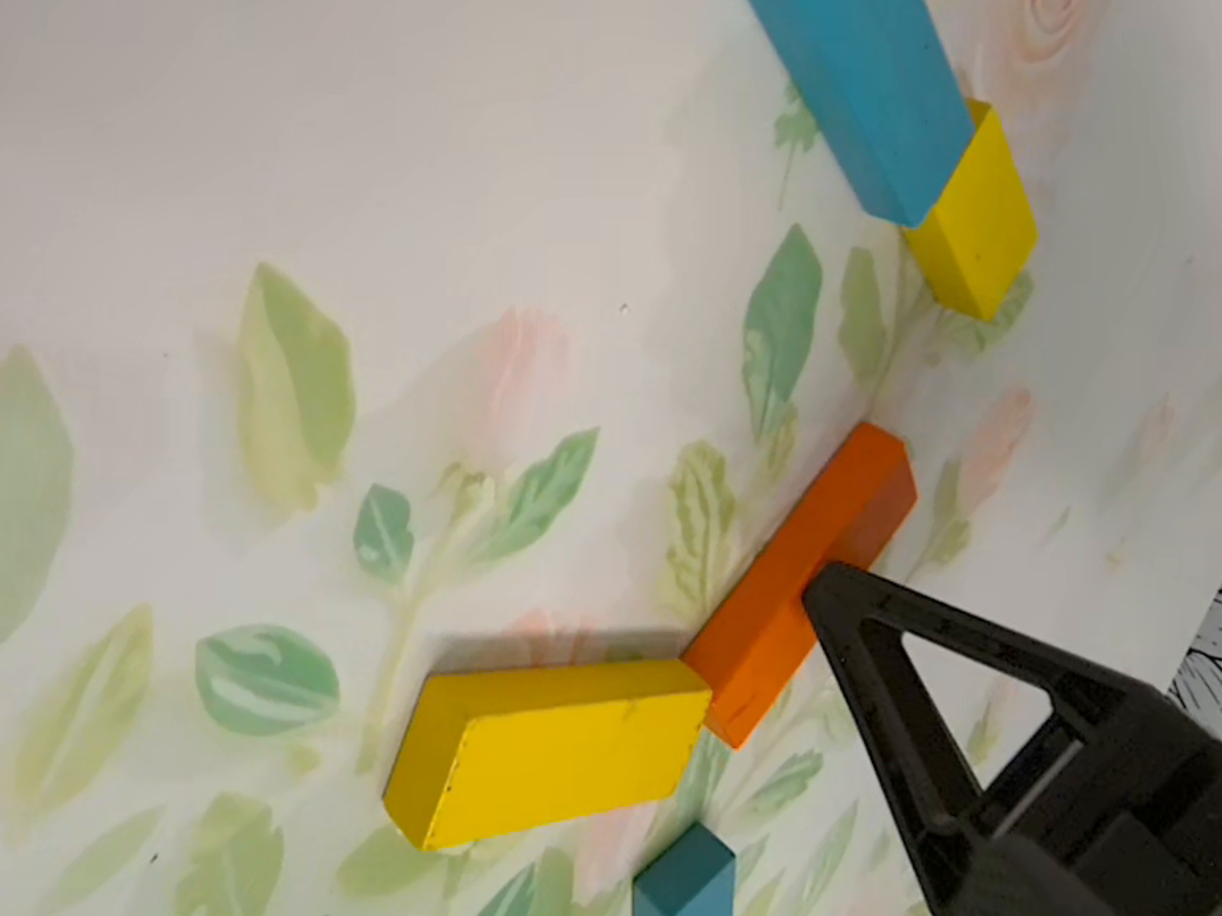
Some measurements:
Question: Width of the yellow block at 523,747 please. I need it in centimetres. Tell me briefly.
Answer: 3.5 cm, roughly.

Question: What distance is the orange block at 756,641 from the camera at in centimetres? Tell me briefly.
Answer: Around 27.6 cm.

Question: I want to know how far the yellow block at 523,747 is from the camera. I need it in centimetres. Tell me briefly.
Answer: Roughly 22.5 cm from the viewpoint.

